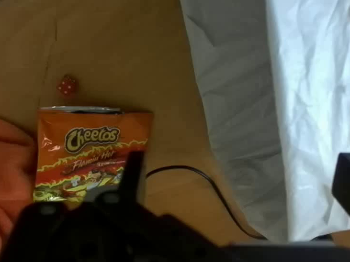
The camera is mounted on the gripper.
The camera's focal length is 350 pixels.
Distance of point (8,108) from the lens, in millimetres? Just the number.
389
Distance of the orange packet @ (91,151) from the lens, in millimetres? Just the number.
383
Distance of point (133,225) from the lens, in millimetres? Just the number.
97
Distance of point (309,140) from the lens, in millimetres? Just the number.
196
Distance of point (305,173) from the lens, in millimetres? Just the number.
204
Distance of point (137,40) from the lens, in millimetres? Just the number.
363
